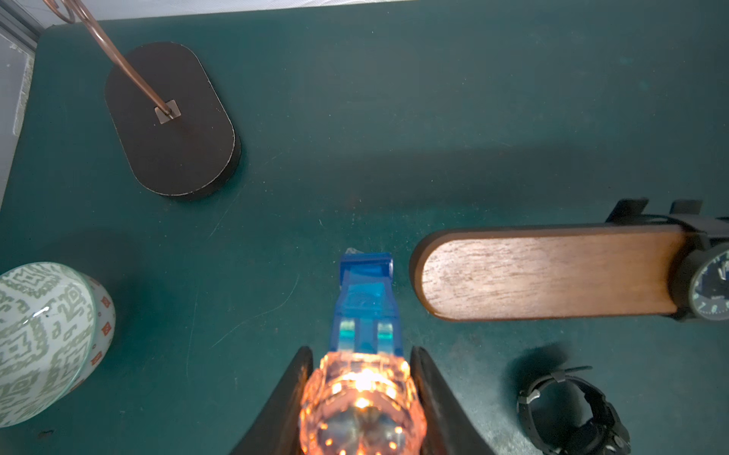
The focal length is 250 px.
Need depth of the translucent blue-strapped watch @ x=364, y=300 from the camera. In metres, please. I'd estimate 0.088m.
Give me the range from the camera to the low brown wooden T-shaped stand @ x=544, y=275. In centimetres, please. Looks like 13.1cm.
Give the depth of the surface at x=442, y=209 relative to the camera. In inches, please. Close to 11.7in.
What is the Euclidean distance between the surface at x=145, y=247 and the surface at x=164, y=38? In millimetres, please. Just about 281mm.
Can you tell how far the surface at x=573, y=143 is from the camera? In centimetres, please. Roughly 31.8cm.
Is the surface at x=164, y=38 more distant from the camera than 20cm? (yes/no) yes
